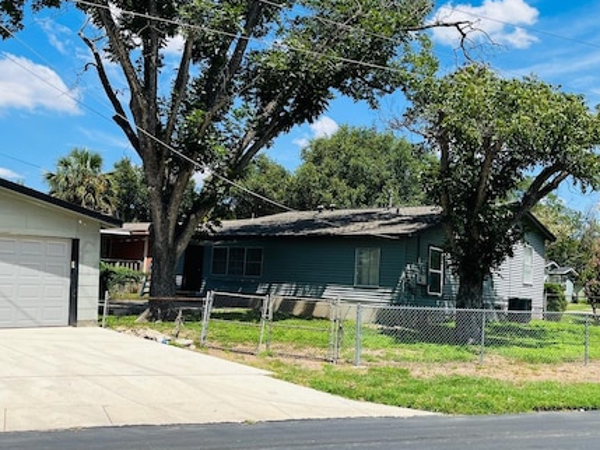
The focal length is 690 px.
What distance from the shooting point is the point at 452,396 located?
1095cm

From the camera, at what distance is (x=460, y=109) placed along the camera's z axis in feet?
56.1

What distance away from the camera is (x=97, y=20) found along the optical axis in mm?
20675

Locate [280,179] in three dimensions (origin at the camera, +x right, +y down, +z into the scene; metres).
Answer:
(-1.39, -3.23, 49.11)

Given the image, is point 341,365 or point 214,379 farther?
point 341,365

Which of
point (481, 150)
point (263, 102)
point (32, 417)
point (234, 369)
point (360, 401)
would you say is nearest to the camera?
point (32, 417)

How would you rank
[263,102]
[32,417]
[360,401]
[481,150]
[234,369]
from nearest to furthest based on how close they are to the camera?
1. [32,417]
2. [360,401]
3. [234,369]
4. [481,150]
5. [263,102]

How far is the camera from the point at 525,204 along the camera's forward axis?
19.6 meters

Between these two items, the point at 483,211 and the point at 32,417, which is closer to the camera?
the point at 32,417

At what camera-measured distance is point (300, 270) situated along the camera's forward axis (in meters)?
26.5

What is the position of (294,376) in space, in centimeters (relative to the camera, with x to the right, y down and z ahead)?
(-10, 266, 1200)

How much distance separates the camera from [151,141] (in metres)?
20.7

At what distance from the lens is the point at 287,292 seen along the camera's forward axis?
26.7m

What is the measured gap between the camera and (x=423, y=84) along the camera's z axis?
19.0m

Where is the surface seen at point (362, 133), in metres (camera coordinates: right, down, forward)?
(4.65, -6.75, 50.73)

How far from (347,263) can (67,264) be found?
10699mm

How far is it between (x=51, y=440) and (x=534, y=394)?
25.6 ft

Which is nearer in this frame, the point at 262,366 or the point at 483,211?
the point at 262,366

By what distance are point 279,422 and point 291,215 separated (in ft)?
76.5

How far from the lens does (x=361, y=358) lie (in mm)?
14471

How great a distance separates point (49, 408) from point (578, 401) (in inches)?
316

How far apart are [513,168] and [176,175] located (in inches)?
401

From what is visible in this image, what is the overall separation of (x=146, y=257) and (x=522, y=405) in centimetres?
2748
